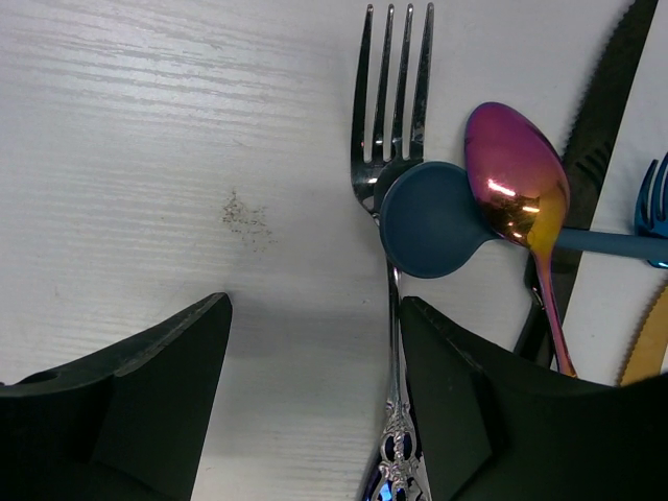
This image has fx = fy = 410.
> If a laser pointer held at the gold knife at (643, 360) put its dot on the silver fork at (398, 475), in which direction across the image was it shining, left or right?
left
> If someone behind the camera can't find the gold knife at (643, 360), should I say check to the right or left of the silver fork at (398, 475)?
right
